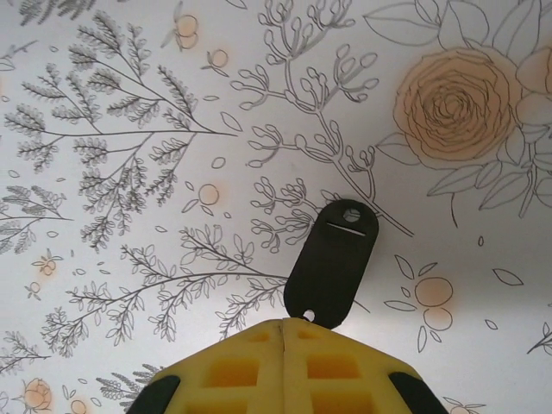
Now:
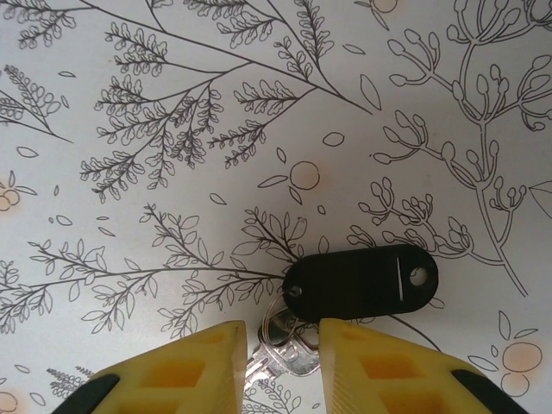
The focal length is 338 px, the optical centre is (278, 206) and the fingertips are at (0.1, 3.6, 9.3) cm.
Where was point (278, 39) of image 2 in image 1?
[164, 111]
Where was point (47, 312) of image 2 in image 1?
[86, 337]
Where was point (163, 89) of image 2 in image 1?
[111, 168]
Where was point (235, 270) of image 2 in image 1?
[186, 276]
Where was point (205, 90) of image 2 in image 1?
[133, 160]
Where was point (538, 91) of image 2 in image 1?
[350, 72]
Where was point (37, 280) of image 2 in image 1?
[76, 316]
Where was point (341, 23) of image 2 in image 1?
[197, 85]
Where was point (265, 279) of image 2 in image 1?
[207, 277]
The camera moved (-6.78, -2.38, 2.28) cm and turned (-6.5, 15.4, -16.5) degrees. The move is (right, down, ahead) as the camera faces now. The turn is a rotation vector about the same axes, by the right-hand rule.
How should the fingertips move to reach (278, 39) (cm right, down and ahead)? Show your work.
Match in image 1: (164, 111)
Lens distortion: small
With the camera's turn undone = (164, 111) rotated by (6.5, -15.4, 16.5) degrees = (88, 4)
Parallax in x = 88 - 278 = -190 px
Pixels from centre = 88 - 278 = -190 px
Depth = (focal length · move right - pixels from centre · move ahead) / parallax = (338 · (-6.78) - (-190) · 2.28) / (-190) = (-2291.64 - (-433.2)) / (-190) = -1858.44 / (-190) = 9.8 cm
Right of the camera = (x - centre x) · depth / focal length = (278 - 278) · 9.8 / 338 = 0.0 cm
Down from the camera = (y - centre y) · depth / focal length = (39 - 206) · 9.8 / 338 = -4.8 cm
From the fingertips = (right, down, depth) - fingertips = (0.0, -4.8, 9.8) - (0.1, 3.6, 9.3) = (-0.1, -8.4, 0.5) cm
Between the fingers? no
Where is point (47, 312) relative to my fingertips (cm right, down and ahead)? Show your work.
Match in image 1: (86, 337)
Lens distortion: small
With the camera's turn undone = (86, 337) rotated by (6.5, -15.4, 16.5) degrees = (-83, 235)
Parallax in x = -83 - 47 = -130 px
Pixels from centre = -83 - 278 = -361 px
Depth = (focal length · move right - pixels from centre · move ahead) / parallax = (338 · (-6.78) - (-361) · 2.28) / (-130) = (-2291.64 - (-823.08)) / (-130) = -1468.56 / (-130) = 11.3 cm
Right of the camera = (x - centre x) · depth / focal length = (47 - 278) · 11.3 / 338 = -7.7 cm
Down from the camera = (y - centre y) · depth / focal length = (312 - 206) · 11.3 / 338 = 3.5 cm
From the fingertips = (right, down, depth) - fingertips = (-7.7, 3.5, 11.3) - (0.1, 3.6, 9.3) = (-7.8, -0.1, 2.0) cm
Between the fingers? no
